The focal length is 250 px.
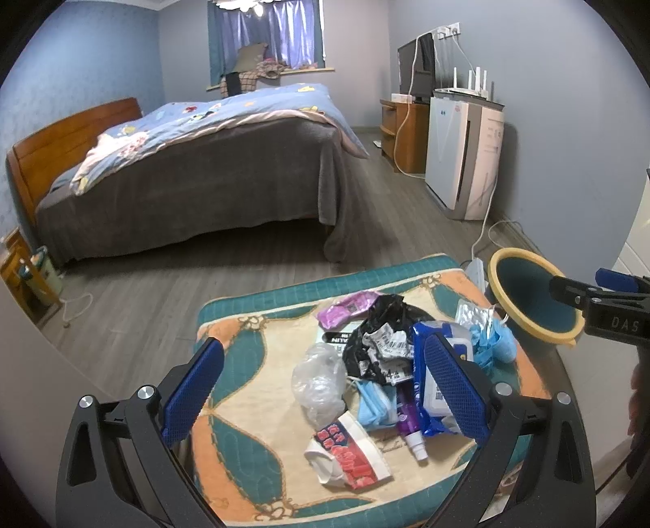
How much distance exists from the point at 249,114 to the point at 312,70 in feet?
8.344

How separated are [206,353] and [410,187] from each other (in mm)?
1479

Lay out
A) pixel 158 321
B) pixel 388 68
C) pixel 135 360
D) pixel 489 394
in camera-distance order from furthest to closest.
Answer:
pixel 388 68 > pixel 158 321 > pixel 135 360 > pixel 489 394

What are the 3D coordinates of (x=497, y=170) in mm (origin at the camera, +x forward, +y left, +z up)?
(886, -792, 449)

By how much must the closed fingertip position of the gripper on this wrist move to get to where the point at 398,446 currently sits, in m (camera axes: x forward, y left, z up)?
(0.105, -0.088, -0.180)

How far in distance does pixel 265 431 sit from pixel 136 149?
40.90 inches

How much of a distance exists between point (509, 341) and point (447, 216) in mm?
930

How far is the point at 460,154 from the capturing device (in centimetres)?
87.1

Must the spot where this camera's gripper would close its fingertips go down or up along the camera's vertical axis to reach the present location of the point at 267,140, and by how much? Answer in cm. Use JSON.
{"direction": "up", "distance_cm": 42.8}

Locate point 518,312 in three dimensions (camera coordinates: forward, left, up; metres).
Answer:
(0.316, -0.315, -0.073)

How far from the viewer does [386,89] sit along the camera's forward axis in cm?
247.3

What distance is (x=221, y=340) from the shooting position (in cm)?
36.5

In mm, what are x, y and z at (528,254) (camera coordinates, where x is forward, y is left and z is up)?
(440, -473, 33)

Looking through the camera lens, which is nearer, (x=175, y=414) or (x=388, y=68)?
(x=175, y=414)

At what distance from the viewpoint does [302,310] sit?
40.9cm

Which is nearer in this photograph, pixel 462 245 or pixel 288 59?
pixel 462 245

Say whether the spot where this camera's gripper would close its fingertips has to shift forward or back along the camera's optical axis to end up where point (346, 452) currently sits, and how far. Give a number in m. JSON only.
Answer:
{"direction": "forward", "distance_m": 0.095}

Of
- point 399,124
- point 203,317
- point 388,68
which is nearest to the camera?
point 203,317

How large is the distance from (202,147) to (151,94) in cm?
282.3

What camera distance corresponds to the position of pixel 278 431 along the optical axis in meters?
0.261

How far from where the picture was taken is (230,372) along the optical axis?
32.7cm

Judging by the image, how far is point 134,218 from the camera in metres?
0.807

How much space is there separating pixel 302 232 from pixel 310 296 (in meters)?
0.632

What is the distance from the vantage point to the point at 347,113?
2723 millimetres

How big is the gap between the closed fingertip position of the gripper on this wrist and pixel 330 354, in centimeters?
18.4

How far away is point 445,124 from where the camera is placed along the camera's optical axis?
0.924 meters

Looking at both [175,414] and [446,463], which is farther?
[446,463]
